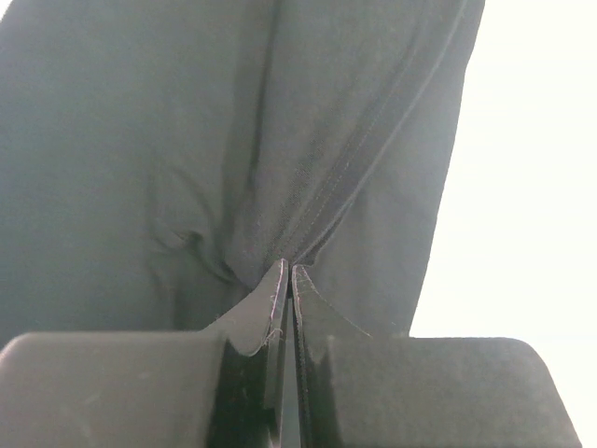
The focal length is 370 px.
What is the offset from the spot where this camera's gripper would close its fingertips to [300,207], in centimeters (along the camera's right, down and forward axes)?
(0.6, -2.7, 1.9)

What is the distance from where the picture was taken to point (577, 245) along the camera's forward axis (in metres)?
0.270

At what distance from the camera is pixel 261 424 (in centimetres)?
6.2

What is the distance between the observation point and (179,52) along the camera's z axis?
0.177 m

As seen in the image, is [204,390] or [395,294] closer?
[204,390]

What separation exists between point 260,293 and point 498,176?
0.213 m

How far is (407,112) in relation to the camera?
20.3 centimetres

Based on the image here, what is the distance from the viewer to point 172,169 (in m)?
0.171

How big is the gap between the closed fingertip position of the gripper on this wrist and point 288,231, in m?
0.024

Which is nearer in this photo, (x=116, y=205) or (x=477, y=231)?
(x=116, y=205)

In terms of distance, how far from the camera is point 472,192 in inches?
9.44

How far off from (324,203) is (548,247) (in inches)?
7.63

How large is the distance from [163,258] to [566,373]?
0.950 ft

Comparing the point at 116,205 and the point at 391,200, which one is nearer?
the point at 116,205

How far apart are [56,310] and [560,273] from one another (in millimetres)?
318

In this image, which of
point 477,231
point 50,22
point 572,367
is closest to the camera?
point 50,22

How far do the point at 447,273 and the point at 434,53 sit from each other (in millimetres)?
131

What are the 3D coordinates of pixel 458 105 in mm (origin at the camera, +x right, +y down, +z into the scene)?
(102, -75, 221)

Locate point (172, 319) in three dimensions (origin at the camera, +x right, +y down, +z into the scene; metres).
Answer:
(-0.057, 0.044, 0.173)

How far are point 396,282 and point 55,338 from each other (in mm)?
185

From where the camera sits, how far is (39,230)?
16.1 cm

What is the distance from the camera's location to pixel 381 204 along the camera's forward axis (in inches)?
7.83

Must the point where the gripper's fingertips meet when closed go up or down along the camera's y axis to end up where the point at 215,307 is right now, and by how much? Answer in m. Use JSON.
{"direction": "down", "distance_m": 0.020}

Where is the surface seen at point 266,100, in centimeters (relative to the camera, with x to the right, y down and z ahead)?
(-1.3, -6.4, 18.5)

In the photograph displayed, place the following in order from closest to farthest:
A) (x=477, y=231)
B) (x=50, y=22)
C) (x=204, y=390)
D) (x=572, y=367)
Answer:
(x=204, y=390)
(x=50, y=22)
(x=477, y=231)
(x=572, y=367)

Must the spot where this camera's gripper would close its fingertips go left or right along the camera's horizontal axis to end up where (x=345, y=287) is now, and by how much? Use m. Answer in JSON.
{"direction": "right", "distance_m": 0.030}

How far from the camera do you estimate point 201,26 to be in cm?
18.0
